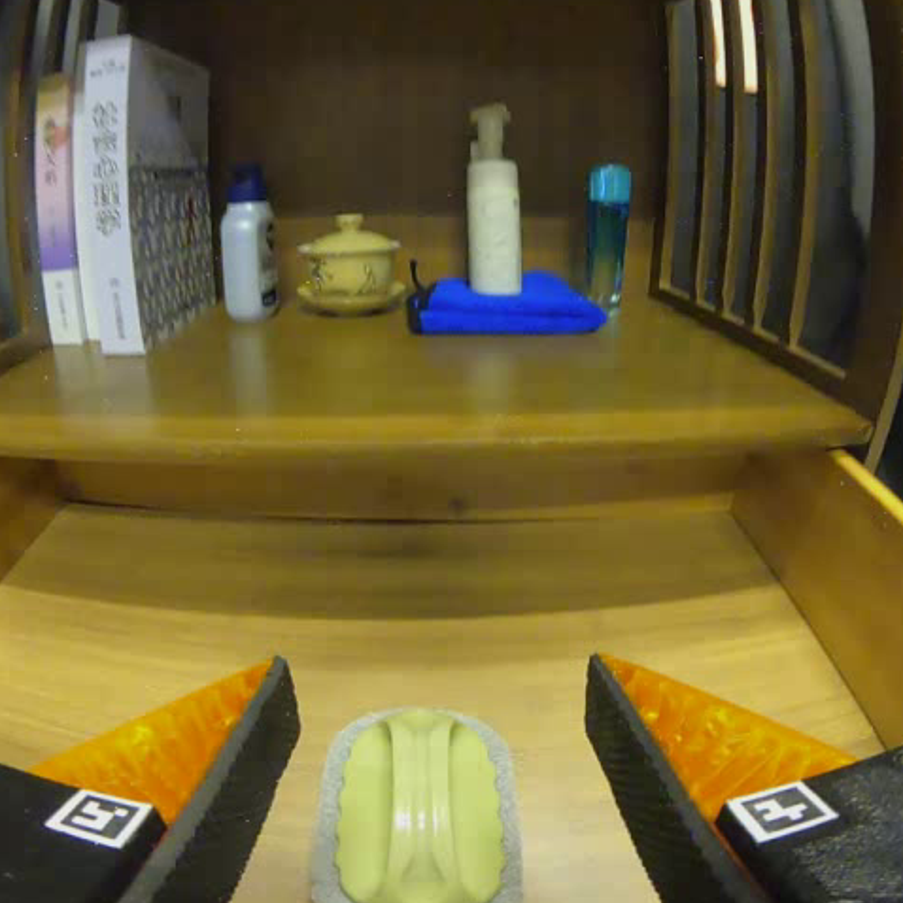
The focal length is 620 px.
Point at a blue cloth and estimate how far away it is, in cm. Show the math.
Location: (546, 310)
Endpoints: (422, 302), (590, 302)
Apparent size = 590 - 422 = 168 px
Real size ≈ 12.1 cm
Depth = focal length · real size / apparent size = 620 · 12.1 / 168 = 44.7 cm
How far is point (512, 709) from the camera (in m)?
0.249
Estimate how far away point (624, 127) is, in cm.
51.9
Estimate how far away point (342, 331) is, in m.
0.429
